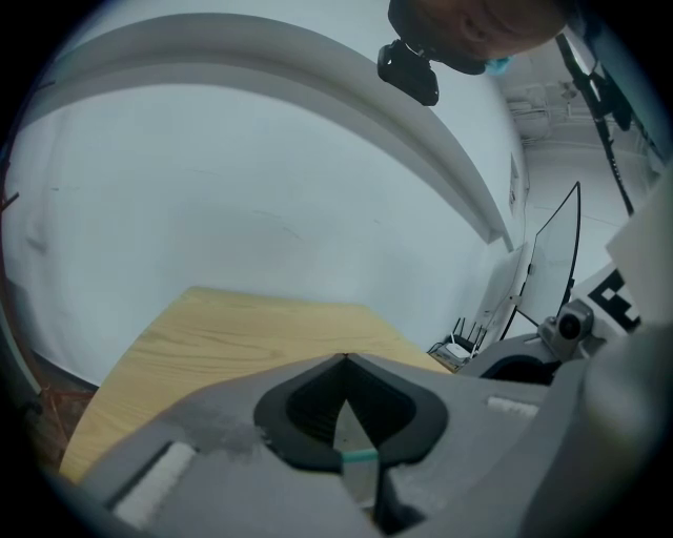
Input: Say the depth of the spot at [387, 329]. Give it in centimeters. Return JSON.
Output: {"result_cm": 43.8}
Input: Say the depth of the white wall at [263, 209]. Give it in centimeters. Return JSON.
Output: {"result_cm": 38.6}
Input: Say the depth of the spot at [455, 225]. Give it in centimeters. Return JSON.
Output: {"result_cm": 77.8}
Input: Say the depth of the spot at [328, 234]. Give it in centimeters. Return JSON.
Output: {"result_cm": 48.3}
